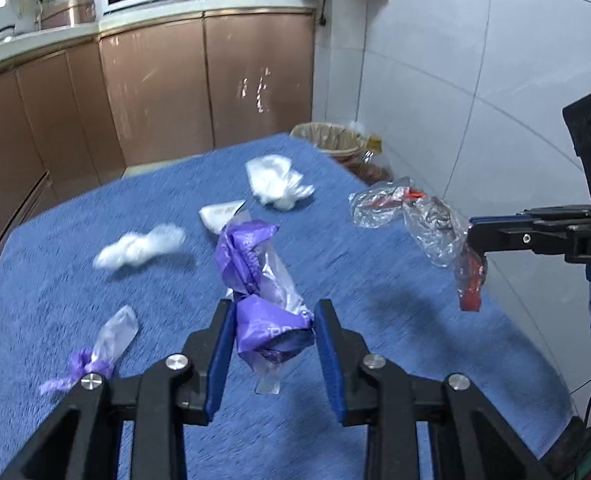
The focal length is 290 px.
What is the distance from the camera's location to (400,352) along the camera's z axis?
0.237 meters

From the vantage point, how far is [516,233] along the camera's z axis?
0.450 feet

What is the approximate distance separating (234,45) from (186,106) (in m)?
0.331

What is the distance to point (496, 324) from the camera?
254 mm

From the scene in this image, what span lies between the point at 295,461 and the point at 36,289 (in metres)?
0.348

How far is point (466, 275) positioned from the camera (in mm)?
157

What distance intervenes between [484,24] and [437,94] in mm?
257

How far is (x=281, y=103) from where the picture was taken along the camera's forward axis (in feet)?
3.897

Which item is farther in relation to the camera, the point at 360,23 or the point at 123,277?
the point at 360,23

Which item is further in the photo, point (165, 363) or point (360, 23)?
point (360, 23)

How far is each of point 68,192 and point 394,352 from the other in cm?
90.5

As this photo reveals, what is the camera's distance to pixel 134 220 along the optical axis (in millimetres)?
350

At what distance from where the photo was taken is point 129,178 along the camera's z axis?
416 millimetres

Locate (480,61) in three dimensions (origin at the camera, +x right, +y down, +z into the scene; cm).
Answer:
(41.9, -38.6, 45.0)

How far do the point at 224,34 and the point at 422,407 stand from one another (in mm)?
1241

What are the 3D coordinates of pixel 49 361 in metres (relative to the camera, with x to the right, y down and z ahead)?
(-0.242, 0.125, 0.191)

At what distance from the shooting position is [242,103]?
1140 millimetres

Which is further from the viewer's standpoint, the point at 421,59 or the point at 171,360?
the point at 421,59

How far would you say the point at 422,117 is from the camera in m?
0.720

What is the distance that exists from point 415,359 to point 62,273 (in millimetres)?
403

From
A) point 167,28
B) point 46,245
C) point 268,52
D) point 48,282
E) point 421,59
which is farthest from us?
point 268,52

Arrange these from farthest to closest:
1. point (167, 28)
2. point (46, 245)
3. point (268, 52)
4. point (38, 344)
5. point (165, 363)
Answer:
point (268, 52), point (167, 28), point (46, 245), point (38, 344), point (165, 363)

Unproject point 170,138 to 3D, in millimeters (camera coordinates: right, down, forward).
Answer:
(-559, -458, 1162)
